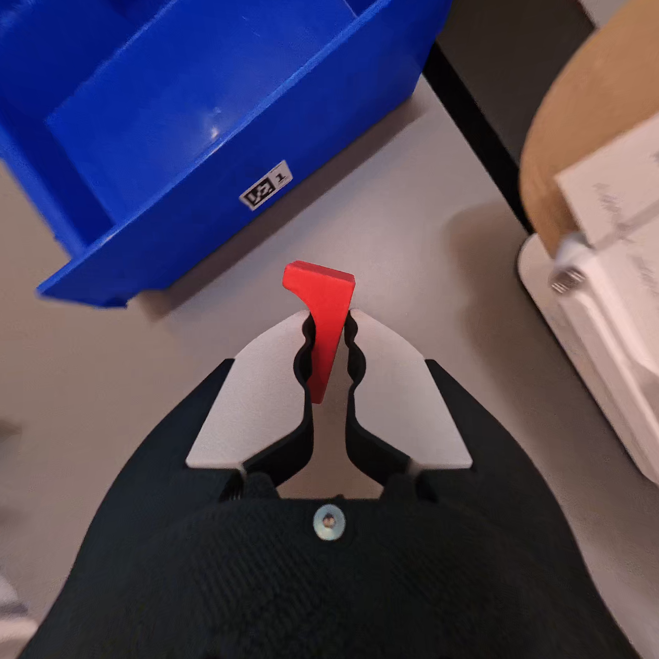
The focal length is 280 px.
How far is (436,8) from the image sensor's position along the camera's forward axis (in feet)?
0.472

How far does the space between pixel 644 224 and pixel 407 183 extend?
0.155 m

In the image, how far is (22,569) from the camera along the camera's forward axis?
27.4 cm

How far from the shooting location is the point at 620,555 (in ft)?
0.726

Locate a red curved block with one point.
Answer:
[322,313]

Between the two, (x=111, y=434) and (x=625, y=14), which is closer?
(x=625, y=14)

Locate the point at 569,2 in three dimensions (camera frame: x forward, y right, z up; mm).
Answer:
(204, 177, 241)

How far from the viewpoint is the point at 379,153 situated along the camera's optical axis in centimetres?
22.4

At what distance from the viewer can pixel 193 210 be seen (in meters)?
0.165

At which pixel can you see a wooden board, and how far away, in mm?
[577,107], 104 mm

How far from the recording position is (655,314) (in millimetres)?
108

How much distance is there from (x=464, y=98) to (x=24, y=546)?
571 mm

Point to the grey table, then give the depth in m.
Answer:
[410,271], 0.227 m

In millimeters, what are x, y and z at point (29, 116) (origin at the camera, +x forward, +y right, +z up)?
(236, -255, 181)

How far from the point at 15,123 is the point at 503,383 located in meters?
0.436

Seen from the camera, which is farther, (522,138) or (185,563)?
(522,138)

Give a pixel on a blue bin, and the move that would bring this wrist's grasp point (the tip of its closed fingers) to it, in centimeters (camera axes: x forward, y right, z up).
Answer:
[199, 117], offset (8.9, -11.0, 17.1)

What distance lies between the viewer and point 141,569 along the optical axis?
0.144ft

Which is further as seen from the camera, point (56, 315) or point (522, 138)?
point (56, 315)

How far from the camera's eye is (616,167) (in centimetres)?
9.9

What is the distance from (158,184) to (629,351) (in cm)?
32.9
